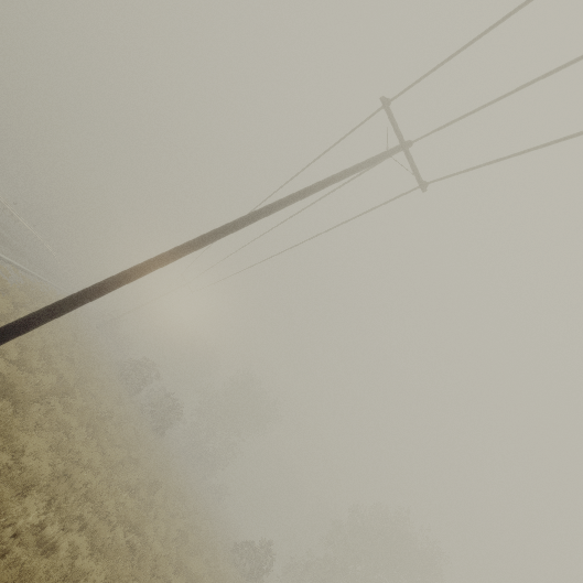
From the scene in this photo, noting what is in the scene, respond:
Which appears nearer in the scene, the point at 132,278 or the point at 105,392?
the point at 132,278

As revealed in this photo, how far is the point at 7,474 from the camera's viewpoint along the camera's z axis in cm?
642

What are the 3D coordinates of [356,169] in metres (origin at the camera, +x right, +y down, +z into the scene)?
(1.81, -3.32, 9.79)

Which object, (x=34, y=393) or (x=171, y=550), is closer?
(x=34, y=393)

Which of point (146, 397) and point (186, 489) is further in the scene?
point (146, 397)

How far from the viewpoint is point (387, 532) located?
3214 centimetres

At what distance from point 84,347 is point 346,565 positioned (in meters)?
28.7

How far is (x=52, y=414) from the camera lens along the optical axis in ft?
30.9

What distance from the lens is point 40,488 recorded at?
6.82m

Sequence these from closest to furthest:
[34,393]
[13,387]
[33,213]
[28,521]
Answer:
1. [28,521]
2. [13,387]
3. [34,393]
4. [33,213]

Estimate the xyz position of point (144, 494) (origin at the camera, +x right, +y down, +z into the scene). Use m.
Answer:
(-5.31, 7.43, 12.79)

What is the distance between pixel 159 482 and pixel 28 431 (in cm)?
897

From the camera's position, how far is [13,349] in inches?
393

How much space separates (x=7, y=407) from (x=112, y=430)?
26.9 ft

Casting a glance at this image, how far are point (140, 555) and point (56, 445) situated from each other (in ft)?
11.6

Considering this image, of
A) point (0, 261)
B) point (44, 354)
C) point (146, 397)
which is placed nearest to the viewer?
point (44, 354)

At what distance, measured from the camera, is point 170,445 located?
33.8m

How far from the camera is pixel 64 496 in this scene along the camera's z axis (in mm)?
7458

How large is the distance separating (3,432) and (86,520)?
2.81m
